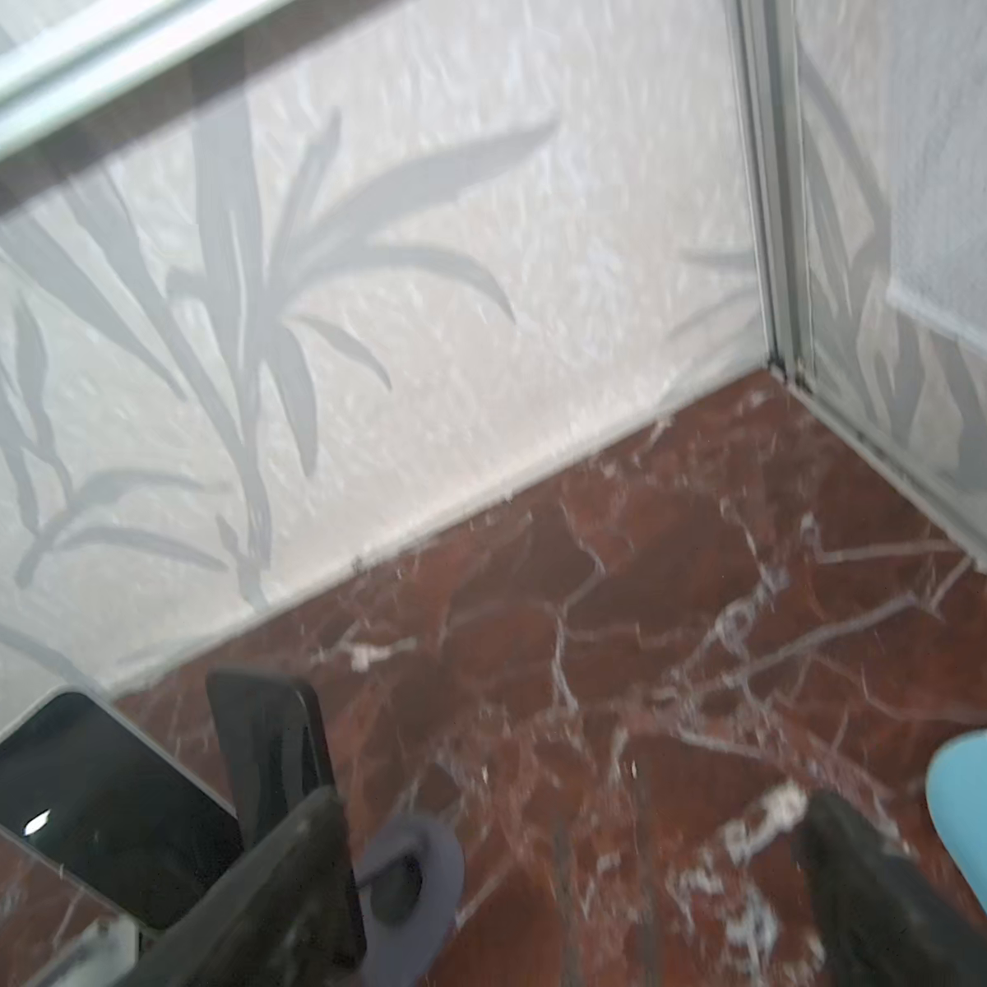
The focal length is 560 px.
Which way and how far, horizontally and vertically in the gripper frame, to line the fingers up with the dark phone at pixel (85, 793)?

To center the dark phone at pixel (85, 793) on the tool axis, the gripper moves 281 mm to the left and 197 mm down.

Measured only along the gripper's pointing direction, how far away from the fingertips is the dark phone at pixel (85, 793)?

150 mm forward.

